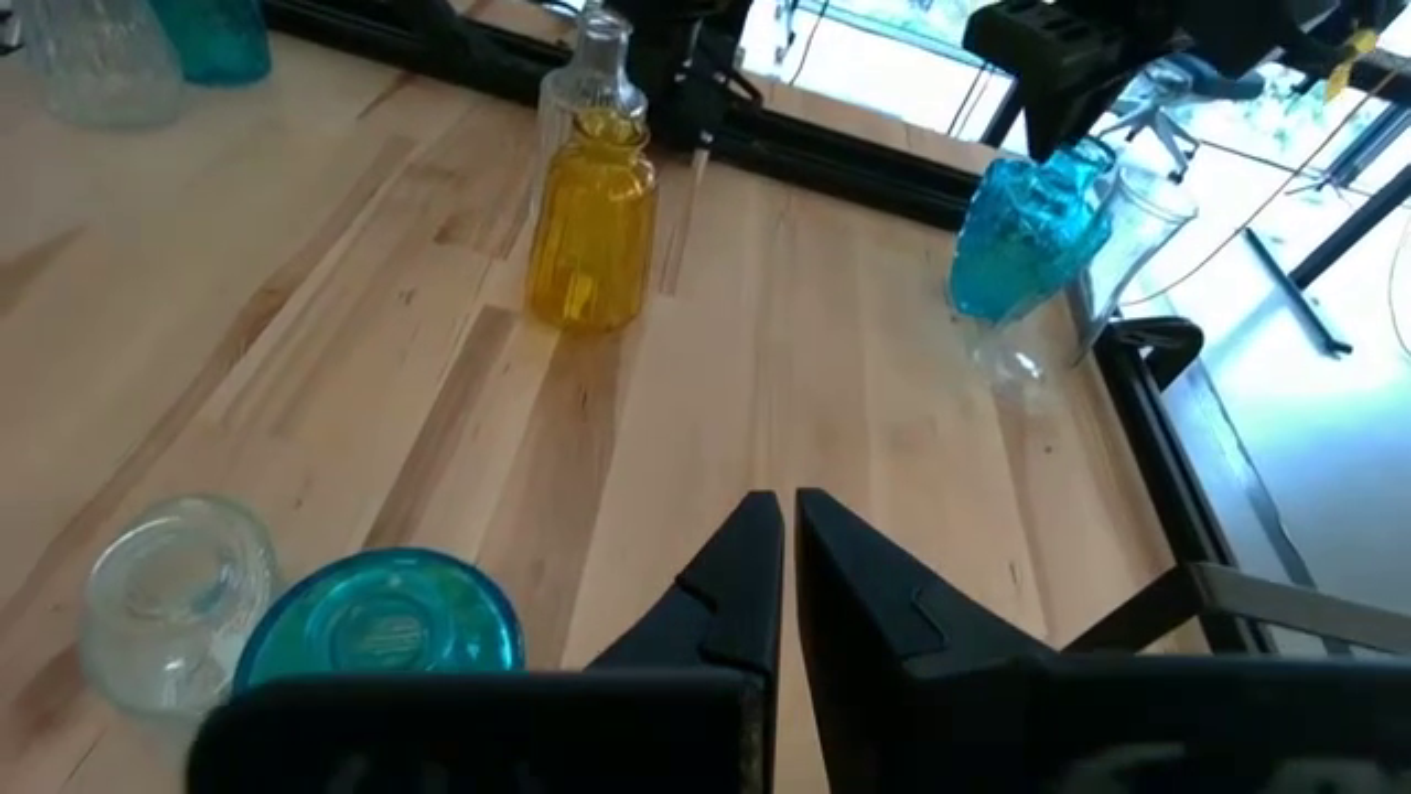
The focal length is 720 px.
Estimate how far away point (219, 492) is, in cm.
28.2
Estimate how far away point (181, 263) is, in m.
0.352
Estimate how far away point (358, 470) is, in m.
0.305
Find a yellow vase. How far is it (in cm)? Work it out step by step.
Pixel: (589, 256)
Edge pixels: (577, 329), (617, 114)
Apparent span = √((617 − 577)² + (329 − 114)²) = 219 px
Actual span ≈ 11.2 cm
Distance = focal length × actual span / apparent span = 720 × 11.2 / 219 = 36.8 cm
